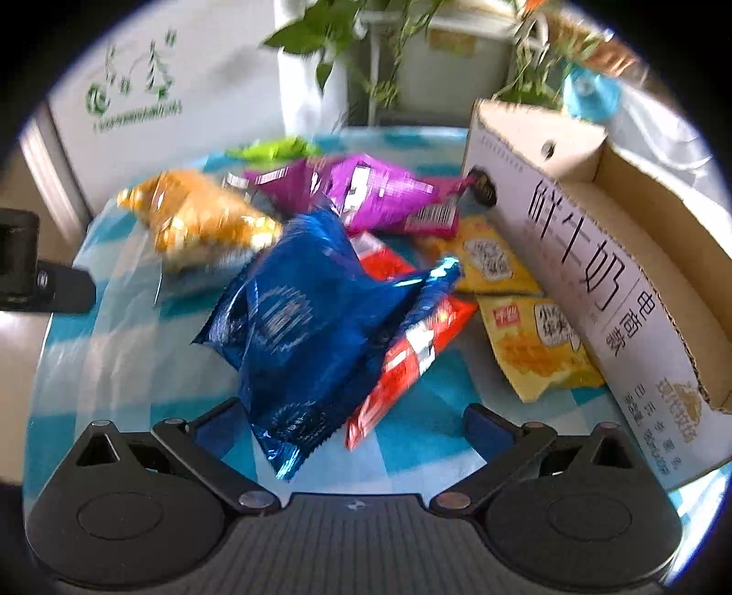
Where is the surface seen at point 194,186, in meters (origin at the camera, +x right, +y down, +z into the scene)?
(-0.095, -0.075, 0.175)

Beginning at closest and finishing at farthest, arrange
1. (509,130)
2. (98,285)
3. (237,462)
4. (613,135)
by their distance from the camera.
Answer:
(237,462)
(98,285)
(509,130)
(613,135)

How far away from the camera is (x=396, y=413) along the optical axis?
156 mm

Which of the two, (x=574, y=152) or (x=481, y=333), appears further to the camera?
(x=574, y=152)

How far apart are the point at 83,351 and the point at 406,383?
0.667ft

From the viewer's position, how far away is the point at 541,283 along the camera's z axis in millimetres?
202

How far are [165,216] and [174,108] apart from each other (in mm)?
332

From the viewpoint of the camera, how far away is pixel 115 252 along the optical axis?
0.235m

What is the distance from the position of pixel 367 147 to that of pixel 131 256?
0.928 feet

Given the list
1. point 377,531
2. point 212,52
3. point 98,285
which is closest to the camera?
point 377,531

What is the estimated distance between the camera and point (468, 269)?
0.194m

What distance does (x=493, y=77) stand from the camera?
469 mm

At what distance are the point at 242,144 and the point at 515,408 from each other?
42.9 centimetres

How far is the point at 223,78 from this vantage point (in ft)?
1.051

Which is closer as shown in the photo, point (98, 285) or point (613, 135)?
point (98, 285)

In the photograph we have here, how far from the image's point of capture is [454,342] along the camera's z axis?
0.590 feet

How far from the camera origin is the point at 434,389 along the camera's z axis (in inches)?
6.45

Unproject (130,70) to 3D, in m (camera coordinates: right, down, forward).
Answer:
(-0.319, -0.345, 0.308)

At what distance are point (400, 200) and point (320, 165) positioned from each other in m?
0.054

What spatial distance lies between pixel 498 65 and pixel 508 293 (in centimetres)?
52.5

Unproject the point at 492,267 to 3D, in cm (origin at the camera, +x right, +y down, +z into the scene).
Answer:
(8.4, -2.8, 19.7)

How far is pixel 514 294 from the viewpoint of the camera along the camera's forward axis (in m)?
0.187

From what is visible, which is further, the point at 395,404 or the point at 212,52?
the point at 212,52
